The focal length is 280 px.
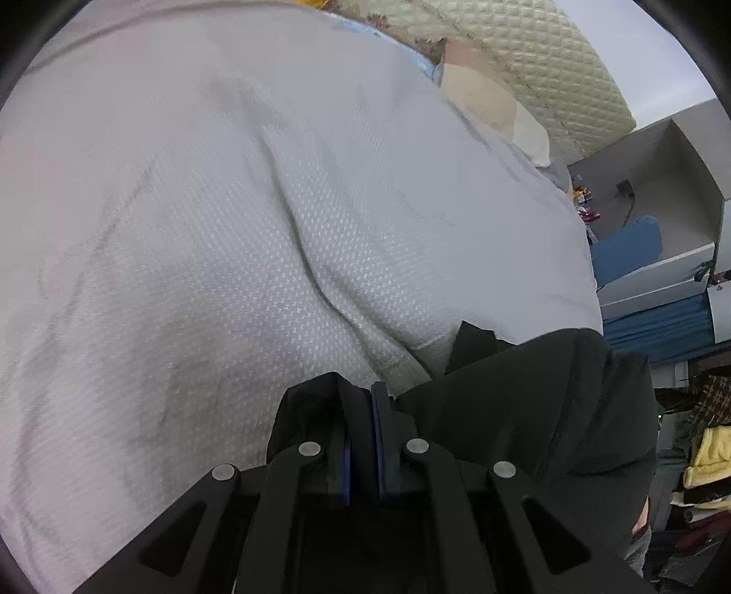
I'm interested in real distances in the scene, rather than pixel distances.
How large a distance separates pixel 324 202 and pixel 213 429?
203 millimetres

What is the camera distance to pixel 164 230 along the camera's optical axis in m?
0.17

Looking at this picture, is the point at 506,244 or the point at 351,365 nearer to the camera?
the point at 351,365

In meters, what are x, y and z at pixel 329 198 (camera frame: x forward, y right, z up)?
(0.239, -0.029, 0.108)

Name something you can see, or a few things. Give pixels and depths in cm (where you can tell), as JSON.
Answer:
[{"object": "white textured sheet", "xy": [256, 238], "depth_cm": 20.4}, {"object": "large black garment", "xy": [539, 402]}]

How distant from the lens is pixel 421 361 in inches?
9.78

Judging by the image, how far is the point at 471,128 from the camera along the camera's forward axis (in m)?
0.45

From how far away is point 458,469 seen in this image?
67 mm

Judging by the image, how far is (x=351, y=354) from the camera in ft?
0.71

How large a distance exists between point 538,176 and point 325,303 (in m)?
0.70

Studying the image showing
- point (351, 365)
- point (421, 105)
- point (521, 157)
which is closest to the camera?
point (351, 365)

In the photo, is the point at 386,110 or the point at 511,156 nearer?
the point at 386,110

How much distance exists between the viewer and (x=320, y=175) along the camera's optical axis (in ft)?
0.80

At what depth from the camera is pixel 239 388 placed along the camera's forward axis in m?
0.18

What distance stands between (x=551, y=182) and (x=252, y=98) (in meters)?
0.78

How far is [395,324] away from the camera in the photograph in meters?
0.24

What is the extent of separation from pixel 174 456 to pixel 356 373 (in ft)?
0.49

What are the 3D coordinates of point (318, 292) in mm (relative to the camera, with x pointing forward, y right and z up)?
(216, -33, 20)
